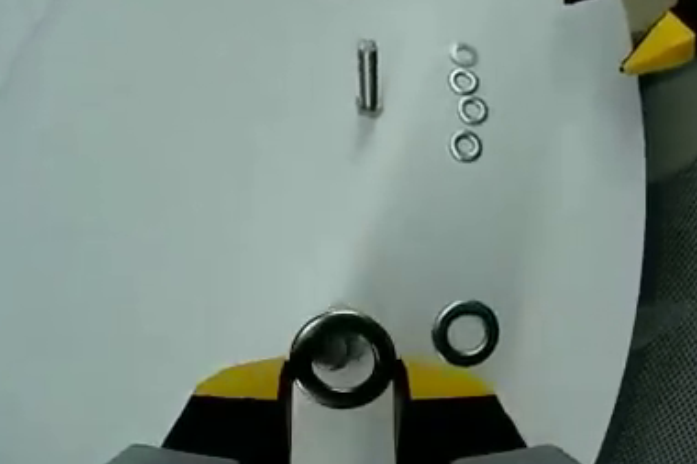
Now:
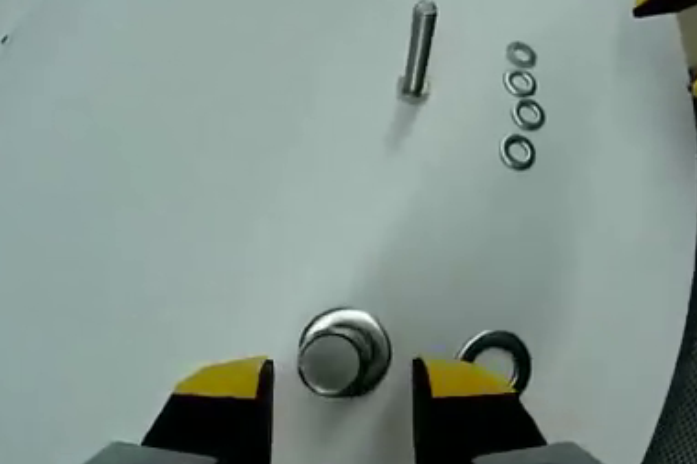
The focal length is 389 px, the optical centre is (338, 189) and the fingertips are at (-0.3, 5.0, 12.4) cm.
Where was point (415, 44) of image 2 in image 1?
[363, 76]
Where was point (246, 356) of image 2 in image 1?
[264, 358]
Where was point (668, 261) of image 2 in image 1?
[618, 224]
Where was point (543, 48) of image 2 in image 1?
[483, 44]
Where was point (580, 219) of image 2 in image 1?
[529, 198]
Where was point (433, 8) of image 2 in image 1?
[374, 46]
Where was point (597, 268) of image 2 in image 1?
[549, 239]
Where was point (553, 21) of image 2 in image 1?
[491, 14]
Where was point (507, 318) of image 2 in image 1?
[475, 292]
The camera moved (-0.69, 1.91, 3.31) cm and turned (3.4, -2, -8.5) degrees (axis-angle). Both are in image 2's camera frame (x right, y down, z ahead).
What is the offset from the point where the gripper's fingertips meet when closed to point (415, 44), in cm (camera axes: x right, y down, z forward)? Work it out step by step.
In image 1: (363, 76)
Lens distortion: small
Corrected for the turn = (363, 76) rotated by (-3.4, 2, 8.5) degrees = (391, 106)
Shift in y = 106 − 44 = 62 px
Pixels from centre = 106 − 189 = -83 px
Depth = (focal length × move down − pixels from centre × move ahead) ÷ shift = (389 × 1.91 − (-83) × 3.31) ÷ 62 = (742.99 − (-274.73)) ÷ 62 = 1017.72 ÷ 62 = 16.4 cm
Right of the camera ≈ 3.5 cm
Down from the camera ≈ -6.5 cm
From the fingertips = (right, down, depth) − fingertips = (3.5, -6.5, 16.4) − (-0.3, 5.0, 12.4) = (3.8, -11.5, 4.0) cm
If I closed now, would that point be between the fingertips? no
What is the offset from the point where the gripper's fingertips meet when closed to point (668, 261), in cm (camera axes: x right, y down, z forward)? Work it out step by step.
In image 1: (618, 224)
Lens distortion: too large to triangulate
Depth by eye ≈ 15.3 cm
Right of the camera ≈ 18.1 cm
Down from the camera ≈ 4.0 cm
From the fingertips = (right, down, depth) − fingertips = (18.1, 4.0, 15.3) − (-0.3, 5.0, 12.4) = (18.4, -1.0, 2.9) cm
If I closed now, would that point be between the fingertips? no
